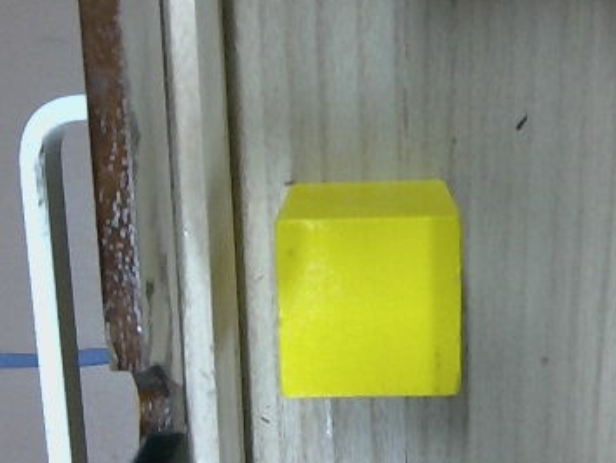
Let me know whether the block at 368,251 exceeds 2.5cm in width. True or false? true
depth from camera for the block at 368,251 214mm
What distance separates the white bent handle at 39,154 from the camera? 225mm
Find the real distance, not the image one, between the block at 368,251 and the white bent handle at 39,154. 96mm
